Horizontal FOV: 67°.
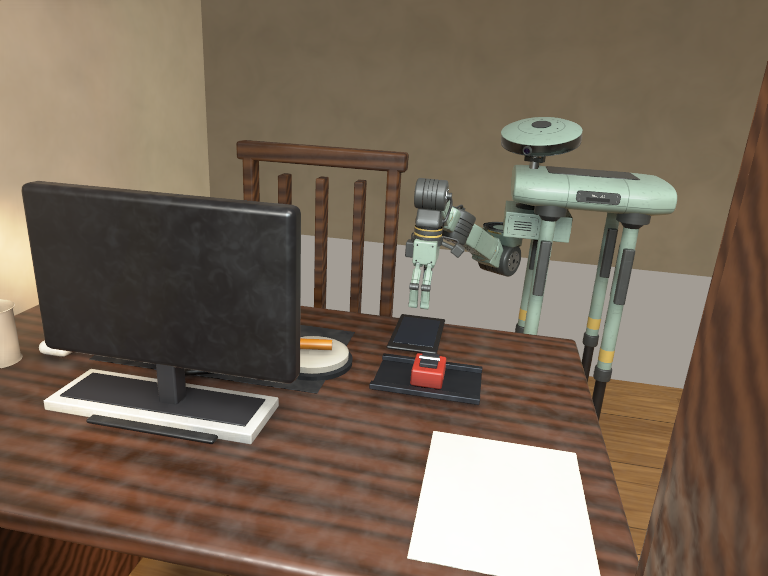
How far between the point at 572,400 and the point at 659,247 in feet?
13.968

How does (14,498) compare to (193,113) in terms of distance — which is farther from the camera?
(193,113)

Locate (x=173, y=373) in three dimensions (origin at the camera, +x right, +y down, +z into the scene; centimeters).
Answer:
(-40.2, 16.3, 109.8)

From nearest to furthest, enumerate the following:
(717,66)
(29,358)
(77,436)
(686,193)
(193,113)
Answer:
(77,436) < (29,358) < (193,113) < (717,66) < (686,193)

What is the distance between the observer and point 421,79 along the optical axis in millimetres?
4932

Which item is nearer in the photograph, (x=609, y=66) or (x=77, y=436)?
(x=77, y=436)

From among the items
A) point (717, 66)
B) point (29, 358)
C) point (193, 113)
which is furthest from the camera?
point (717, 66)

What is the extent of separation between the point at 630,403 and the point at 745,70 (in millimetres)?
3190

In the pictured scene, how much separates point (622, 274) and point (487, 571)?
1131mm

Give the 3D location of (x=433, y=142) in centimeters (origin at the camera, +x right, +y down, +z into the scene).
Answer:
(43.8, -128.6, 508.1)

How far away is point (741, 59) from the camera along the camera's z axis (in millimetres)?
4435

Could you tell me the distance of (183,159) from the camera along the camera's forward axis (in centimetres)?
258.3

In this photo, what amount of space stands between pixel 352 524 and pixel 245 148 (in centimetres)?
136.2

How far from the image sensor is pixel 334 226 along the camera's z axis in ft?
18.072

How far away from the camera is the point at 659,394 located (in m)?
2.947

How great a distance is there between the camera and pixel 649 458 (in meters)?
2.417

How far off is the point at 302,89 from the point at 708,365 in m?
5.157

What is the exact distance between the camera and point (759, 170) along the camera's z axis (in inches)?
15.36

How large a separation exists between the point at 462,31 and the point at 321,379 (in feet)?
13.918

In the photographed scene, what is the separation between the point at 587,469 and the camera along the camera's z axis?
103.9 centimetres

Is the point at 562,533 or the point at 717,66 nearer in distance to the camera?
the point at 562,533

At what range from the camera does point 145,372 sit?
128.6 cm

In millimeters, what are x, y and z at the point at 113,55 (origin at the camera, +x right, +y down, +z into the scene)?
(-962, -827, 2045)
